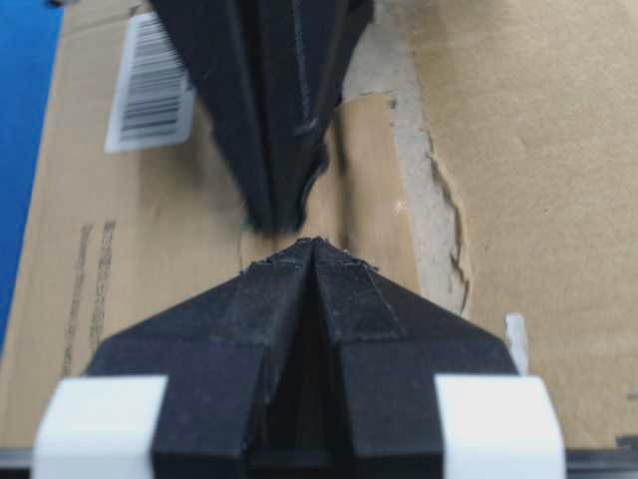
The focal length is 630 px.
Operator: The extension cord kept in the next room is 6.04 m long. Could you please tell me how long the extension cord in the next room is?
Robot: The extension cord in the next room is 6.04 m long.
Operator: ok so the white barcode label located at column 155, row 84 and the surface at column 570, row 110, which one is further away from the camera in this shot
Reply in plain English.
Robot: Farther: the white barcode label located at column 155, row 84
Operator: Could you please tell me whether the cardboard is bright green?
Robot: No, it isn't.
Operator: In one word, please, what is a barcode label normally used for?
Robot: Identification
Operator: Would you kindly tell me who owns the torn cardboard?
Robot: I'm sorry, but I can't tell who owns it from the photo.
Operator: How far does the surface at column 119, row 419 lie from the point of view of this shot? Reply in plain English.
Robot: Looks like 61 millimeters.
